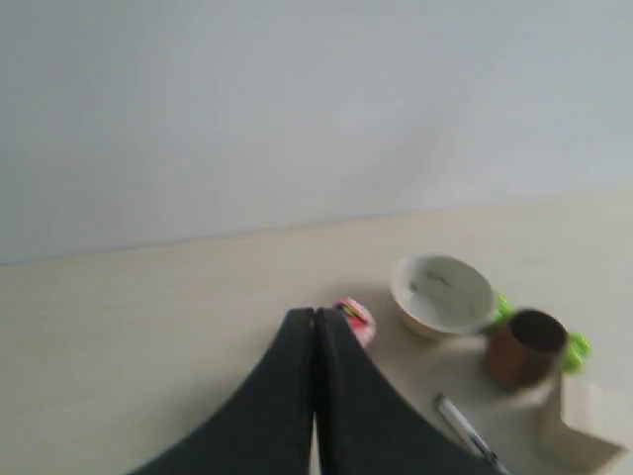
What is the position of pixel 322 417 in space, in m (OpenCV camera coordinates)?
(0.002, 0.037, 0.090)

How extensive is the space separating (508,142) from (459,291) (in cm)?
25.8

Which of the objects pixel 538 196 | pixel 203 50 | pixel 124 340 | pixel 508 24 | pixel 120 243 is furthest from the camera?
pixel 538 196

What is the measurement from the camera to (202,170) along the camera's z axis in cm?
60.9

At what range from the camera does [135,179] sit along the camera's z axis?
0.588 metres

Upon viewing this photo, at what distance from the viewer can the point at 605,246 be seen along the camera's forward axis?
75.5 centimetres

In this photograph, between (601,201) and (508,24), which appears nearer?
(508,24)

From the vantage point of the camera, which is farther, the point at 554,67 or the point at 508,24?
the point at 554,67

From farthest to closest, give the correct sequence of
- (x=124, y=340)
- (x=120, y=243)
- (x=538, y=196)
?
(x=538, y=196) → (x=120, y=243) → (x=124, y=340)

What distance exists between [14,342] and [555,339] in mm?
578

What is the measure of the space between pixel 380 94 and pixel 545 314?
31.6 cm

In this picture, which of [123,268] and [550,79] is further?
[550,79]

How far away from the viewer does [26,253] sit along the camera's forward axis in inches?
24.05

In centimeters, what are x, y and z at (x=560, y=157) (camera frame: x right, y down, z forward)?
(39.6, -9.3, 79.2)

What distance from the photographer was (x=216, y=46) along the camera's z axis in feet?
1.660

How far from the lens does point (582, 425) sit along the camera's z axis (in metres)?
0.451

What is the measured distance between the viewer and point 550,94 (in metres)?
0.688

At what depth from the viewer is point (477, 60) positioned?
61.3 centimetres

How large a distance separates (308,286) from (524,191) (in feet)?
1.416

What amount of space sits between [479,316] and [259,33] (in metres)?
0.398

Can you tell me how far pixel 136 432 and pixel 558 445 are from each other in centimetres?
40.1

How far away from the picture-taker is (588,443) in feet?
1.483

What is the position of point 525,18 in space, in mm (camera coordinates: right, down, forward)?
(253, -236, 590)
